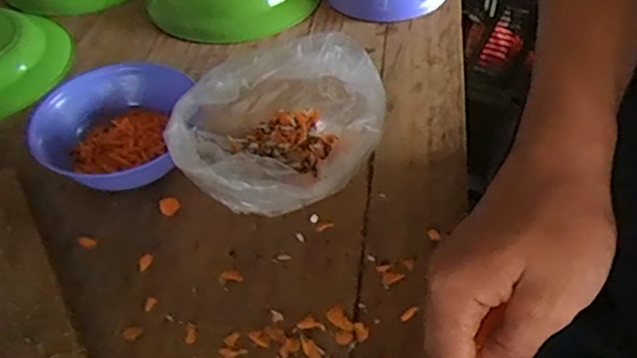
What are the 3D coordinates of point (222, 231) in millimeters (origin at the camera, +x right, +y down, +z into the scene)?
(-78, 43, 491)

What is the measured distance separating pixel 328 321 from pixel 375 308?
0.116 feet

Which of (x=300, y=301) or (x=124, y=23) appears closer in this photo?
(x=300, y=301)

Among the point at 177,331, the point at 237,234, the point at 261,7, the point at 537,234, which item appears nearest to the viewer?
the point at 537,234

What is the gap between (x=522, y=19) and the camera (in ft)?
5.911

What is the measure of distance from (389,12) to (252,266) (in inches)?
14.28

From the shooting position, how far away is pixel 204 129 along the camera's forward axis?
20.63 inches

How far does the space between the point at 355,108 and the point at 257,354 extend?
0.228 meters

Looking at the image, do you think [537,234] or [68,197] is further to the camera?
[68,197]

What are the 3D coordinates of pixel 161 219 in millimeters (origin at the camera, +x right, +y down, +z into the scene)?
(-129, 34, 503)

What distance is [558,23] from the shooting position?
1.034ft

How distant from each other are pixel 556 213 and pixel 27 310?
377 millimetres

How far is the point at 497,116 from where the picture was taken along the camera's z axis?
4.181 feet

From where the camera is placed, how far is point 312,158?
20.68 inches

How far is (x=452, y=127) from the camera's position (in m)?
0.565

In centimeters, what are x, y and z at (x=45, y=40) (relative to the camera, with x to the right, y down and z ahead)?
(-30.9, -15.6, 68.9)

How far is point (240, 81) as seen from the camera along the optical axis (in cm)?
51.3

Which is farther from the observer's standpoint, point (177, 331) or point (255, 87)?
point (255, 87)

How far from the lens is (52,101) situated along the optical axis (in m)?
0.554

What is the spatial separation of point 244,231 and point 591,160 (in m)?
0.288

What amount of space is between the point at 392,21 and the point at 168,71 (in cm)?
25.7

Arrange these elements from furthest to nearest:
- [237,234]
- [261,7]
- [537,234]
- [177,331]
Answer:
[261,7]
[237,234]
[177,331]
[537,234]

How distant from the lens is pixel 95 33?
2.371 feet
